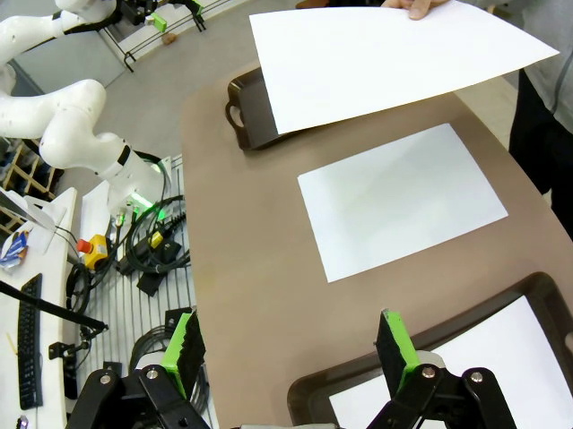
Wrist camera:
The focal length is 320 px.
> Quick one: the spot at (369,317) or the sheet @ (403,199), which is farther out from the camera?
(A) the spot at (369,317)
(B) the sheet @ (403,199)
B
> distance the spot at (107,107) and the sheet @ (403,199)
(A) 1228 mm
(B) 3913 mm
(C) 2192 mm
B
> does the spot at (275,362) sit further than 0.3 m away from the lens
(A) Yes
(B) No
A
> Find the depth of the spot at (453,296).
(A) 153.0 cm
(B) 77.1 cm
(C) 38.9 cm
C
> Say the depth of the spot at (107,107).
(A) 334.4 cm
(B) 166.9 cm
A
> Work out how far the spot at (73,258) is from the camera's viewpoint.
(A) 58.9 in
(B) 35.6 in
B
